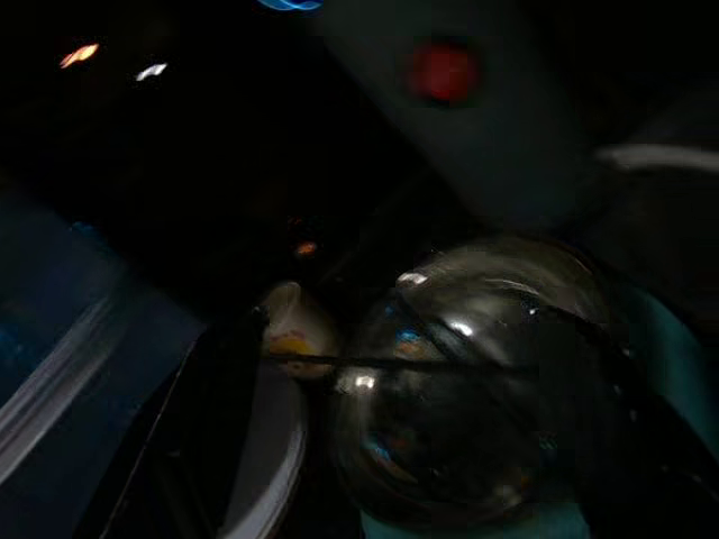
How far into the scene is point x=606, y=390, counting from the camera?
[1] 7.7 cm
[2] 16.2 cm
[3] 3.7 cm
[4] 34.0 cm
1
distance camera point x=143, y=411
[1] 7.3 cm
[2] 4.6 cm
1
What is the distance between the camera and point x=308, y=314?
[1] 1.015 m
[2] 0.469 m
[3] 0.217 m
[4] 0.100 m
2
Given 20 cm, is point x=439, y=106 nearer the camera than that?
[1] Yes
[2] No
2
